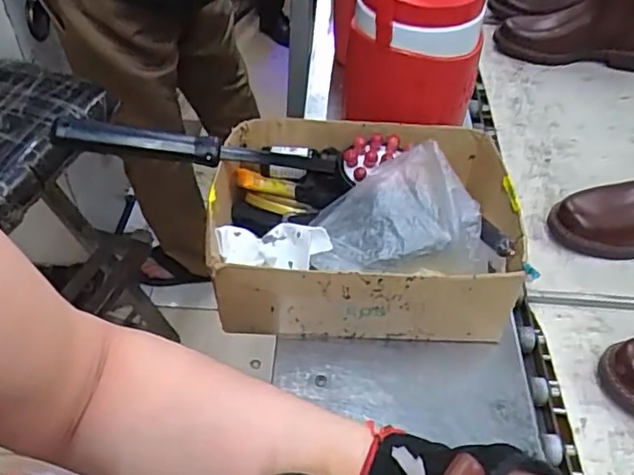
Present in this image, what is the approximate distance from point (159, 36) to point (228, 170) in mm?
526

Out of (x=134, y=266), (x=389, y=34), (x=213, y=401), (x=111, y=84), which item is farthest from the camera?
(x=134, y=266)

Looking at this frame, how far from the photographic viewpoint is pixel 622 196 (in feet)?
2.179

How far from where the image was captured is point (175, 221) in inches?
53.35

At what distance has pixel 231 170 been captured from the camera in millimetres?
591

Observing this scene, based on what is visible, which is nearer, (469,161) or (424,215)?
(424,215)

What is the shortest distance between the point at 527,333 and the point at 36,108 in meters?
0.700

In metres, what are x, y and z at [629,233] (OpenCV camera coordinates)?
(0.350, -0.005, 0.654)

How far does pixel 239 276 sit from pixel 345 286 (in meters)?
0.088

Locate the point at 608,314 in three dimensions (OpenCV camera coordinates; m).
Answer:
(0.310, 0.082, 0.621)

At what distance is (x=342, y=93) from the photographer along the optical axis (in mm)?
857

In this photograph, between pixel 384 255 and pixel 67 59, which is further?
pixel 67 59

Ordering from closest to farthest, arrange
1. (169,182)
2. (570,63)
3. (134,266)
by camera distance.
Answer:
(570,63) → (134,266) → (169,182)

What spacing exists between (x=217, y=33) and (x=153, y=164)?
12.85 inches

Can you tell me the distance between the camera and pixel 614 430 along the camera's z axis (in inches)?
20.69

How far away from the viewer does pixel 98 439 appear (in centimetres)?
30.7

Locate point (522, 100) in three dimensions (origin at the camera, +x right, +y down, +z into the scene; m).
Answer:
(0.304, -0.202, 0.863)

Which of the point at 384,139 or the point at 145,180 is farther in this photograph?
the point at 145,180

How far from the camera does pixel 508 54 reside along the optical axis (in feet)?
3.058

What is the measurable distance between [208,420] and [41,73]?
766mm

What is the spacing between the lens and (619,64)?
0.913 m

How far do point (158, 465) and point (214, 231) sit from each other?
0.246m

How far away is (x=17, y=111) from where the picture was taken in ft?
2.676
